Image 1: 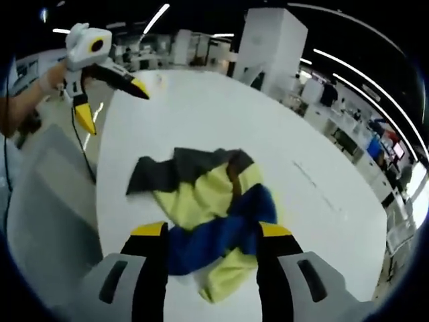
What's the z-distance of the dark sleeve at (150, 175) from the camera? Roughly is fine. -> 272mm
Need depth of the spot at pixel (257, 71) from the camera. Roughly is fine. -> 1271mm
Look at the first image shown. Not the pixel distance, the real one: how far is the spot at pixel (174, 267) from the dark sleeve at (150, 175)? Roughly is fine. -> 183mm
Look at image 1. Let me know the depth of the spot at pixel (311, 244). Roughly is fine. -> 223mm
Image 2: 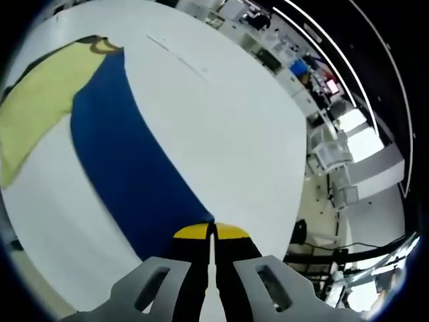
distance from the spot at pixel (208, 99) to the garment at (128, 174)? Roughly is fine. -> 239mm
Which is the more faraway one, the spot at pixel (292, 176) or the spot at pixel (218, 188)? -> the spot at pixel (292, 176)
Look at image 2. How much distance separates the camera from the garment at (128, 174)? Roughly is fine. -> 166mm
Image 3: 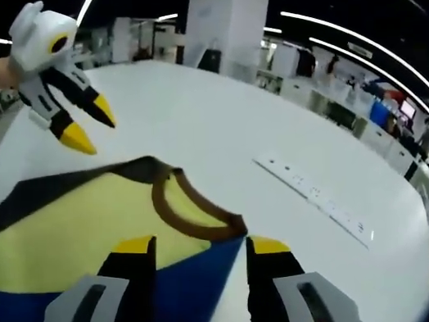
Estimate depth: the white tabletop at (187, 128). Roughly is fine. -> 393mm
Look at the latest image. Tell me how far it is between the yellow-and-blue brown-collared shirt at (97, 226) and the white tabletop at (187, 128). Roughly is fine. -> 288mm
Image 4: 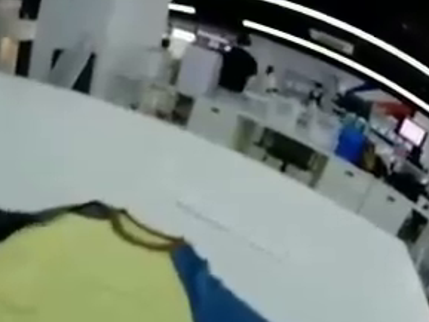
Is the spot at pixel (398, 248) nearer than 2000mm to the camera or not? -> yes
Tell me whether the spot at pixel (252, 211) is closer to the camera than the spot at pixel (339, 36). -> yes
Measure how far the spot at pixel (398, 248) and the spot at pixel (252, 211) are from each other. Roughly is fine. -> 655mm
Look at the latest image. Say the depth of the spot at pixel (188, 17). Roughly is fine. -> 5956mm
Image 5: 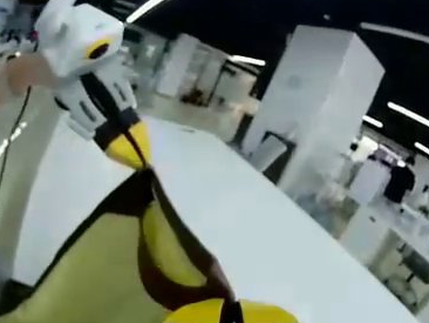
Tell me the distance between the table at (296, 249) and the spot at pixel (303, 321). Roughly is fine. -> 347mm
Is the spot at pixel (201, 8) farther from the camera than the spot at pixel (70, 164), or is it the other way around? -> the spot at pixel (201, 8)
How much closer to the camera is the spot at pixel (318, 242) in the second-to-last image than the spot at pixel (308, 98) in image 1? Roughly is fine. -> 1017mm
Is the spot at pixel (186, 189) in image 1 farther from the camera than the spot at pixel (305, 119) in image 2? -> no
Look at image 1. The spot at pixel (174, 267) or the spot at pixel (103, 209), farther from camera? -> the spot at pixel (103, 209)
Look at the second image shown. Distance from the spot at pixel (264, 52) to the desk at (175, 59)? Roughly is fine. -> 2927mm
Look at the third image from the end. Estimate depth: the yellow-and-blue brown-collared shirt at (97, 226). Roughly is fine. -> 164mm
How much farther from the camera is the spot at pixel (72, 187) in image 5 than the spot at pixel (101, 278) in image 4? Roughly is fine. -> 270mm
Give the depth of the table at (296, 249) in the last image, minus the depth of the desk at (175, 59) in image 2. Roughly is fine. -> 501mm
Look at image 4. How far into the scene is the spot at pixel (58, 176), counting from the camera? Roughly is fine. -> 595mm
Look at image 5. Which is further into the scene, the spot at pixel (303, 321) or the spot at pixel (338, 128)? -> the spot at pixel (338, 128)
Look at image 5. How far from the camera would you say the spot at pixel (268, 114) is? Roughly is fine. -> 3358mm
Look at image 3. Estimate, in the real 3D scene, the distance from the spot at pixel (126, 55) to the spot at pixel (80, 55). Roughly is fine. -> 1533mm
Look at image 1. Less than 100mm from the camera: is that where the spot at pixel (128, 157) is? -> no
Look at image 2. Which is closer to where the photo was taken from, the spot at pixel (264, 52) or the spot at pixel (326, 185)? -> the spot at pixel (264, 52)
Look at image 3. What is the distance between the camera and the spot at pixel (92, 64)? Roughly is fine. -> 3608mm
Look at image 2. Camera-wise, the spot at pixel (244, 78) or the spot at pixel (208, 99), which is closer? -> the spot at pixel (208, 99)
